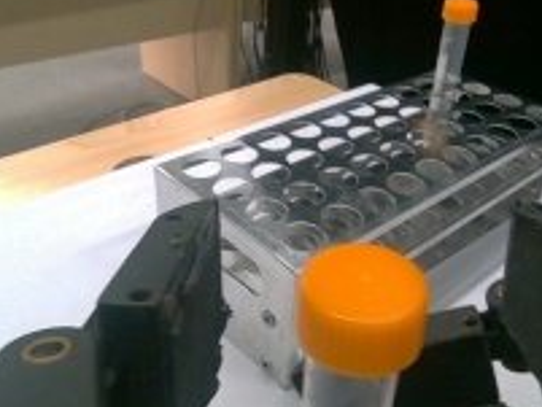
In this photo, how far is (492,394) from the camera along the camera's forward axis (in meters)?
0.123

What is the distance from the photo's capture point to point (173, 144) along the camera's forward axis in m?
0.506

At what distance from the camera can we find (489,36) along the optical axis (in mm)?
1165

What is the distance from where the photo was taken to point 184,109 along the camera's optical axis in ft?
1.849

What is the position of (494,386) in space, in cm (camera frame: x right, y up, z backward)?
(4.8, -4.0, -12.2)

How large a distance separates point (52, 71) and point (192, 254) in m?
2.515

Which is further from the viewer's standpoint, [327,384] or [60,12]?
[60,12]

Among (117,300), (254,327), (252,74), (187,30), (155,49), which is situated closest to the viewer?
(117,300)

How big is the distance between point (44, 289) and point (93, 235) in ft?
0.168

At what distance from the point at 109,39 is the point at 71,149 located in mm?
1226

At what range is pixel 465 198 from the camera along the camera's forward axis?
12.27 inches

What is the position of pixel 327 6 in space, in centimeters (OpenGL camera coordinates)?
(14.9, 51.0, -154.6)

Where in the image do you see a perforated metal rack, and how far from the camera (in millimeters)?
(327, 190), 276 millimeters

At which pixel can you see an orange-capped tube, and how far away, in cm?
(359,330), 8.4 cm

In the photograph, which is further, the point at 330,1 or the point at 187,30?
the point at 187,30

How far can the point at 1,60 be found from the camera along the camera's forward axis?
57.94 inches

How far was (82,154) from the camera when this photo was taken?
1.592 ft

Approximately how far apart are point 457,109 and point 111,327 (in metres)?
0.330

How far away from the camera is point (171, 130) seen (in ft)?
1.720
